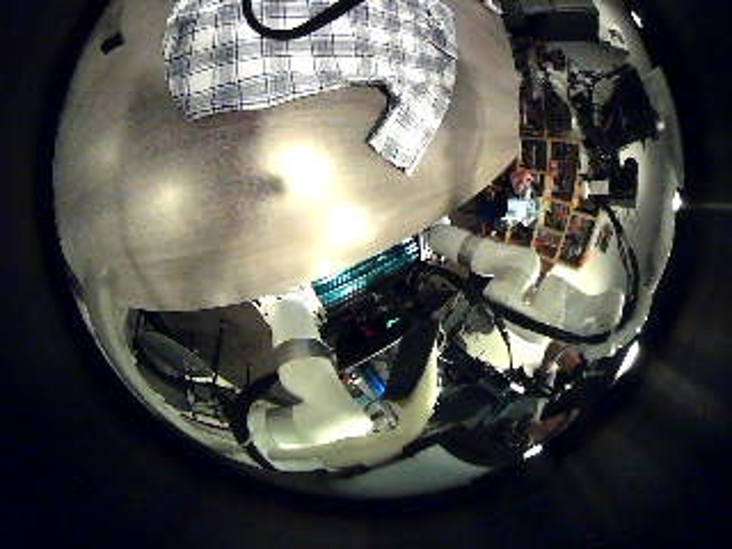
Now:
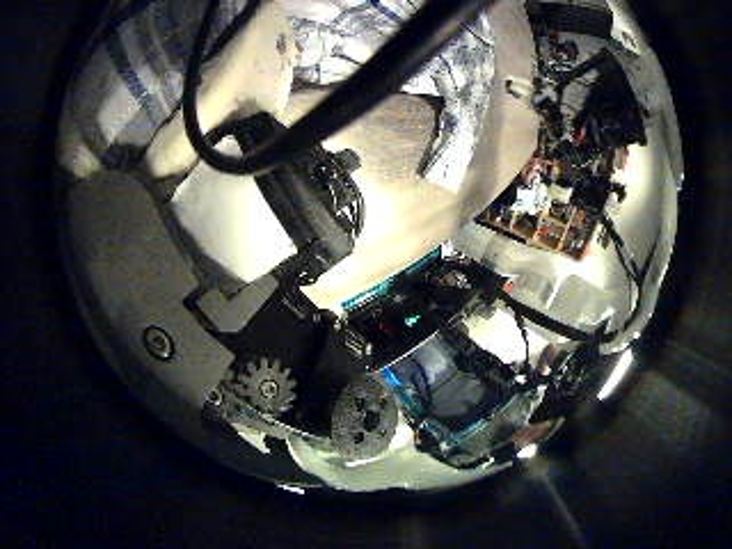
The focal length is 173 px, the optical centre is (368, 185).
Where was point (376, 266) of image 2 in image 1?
[340, 247]
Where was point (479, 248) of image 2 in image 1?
[456, 246]
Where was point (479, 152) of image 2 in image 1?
[442, 149]
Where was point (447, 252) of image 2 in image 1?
[426, 254]
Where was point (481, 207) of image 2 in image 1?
[455, 202]
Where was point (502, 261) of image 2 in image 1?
[479, 258]
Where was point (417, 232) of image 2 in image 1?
[380, 219]
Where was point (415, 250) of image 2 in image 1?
[380, 237]
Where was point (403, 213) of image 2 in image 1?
[363, 198]
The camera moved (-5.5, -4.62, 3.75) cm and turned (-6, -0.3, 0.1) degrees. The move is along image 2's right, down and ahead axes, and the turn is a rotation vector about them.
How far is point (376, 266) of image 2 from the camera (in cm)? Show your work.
Same point in image 1: (340, 247)
Lens distortion: small
Corrected for the turn = (340, 247) rotated by (6, 0.3, -0.1) degrees = (342, 227)
Disparity in y = 227 - 266 = -39 px
Pixels from centre = 227 - 185 = 42 px
Depth = (focal length * move down - pixels from centre * move ahead) / disparity = (173 * (-4.62) - 42 * 3.75) / (-39) = (-799.26 - 157.5) / (-39) = -956.76 / (-39) = 24.5 cm
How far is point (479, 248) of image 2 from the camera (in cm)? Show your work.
Same point in image 1: (456, 246)
Lens distortion: too large to triangulate
Estimated depth: about 38.2 cm
